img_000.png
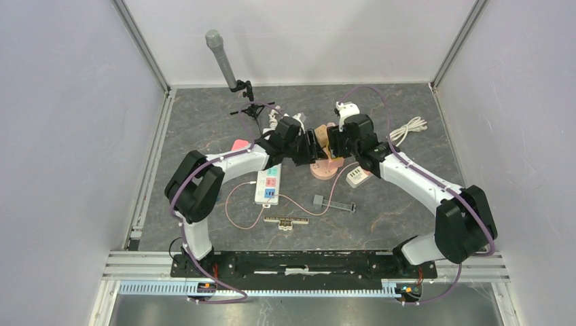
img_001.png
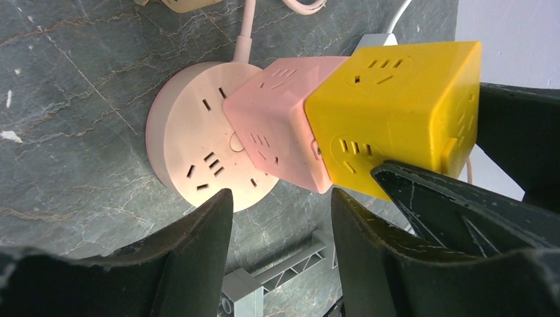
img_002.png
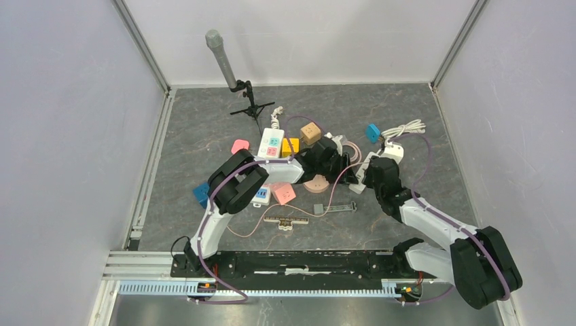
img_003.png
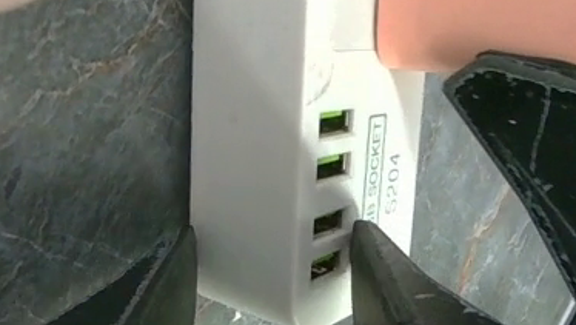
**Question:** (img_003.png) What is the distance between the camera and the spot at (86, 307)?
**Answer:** 9.4 cm

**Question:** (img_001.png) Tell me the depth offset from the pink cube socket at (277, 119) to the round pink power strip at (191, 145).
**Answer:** 2.4 cm

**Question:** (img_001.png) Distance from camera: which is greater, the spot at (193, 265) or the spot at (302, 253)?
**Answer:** The spot at (302, 253)

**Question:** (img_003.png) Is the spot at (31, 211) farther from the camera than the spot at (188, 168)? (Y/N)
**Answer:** N

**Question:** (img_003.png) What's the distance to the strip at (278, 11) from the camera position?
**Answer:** 13.0 cm

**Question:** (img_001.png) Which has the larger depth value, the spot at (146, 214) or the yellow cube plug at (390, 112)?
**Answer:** The spot at (146, 214)

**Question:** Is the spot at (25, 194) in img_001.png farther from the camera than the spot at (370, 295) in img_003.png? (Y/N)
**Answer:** Y

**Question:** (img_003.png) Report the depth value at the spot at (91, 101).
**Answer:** 13.1 cm

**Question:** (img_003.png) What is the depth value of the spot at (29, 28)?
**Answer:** 12.0 cm

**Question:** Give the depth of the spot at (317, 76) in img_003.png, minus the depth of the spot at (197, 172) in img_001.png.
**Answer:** -4.0 cm

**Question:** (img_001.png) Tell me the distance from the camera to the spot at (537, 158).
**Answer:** 14.4 cm

